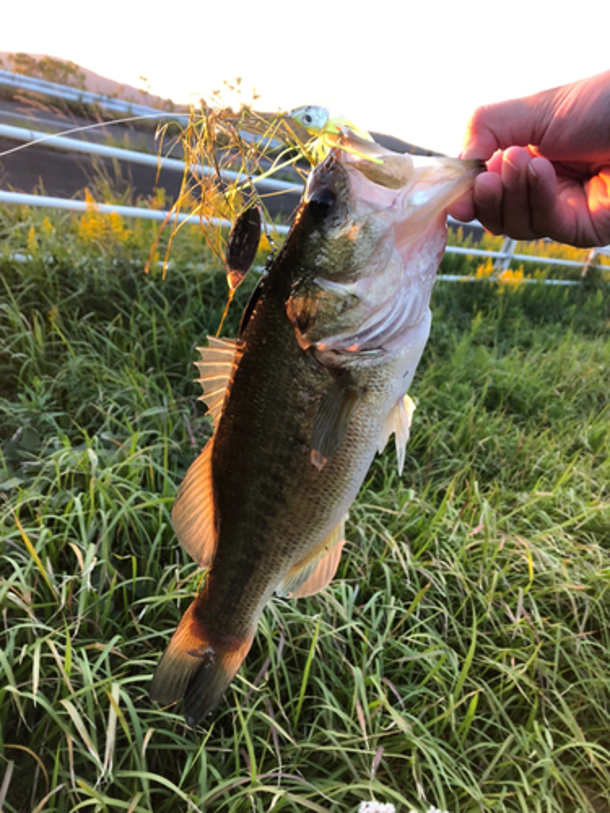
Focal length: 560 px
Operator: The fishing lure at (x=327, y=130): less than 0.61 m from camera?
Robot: Yes.
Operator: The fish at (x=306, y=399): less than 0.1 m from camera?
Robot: No.
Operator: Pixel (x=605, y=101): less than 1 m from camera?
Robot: Yes.
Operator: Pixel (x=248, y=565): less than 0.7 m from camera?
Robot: Yes.
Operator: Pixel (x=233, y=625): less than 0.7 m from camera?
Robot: Yes.
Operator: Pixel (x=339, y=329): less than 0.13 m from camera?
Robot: No.
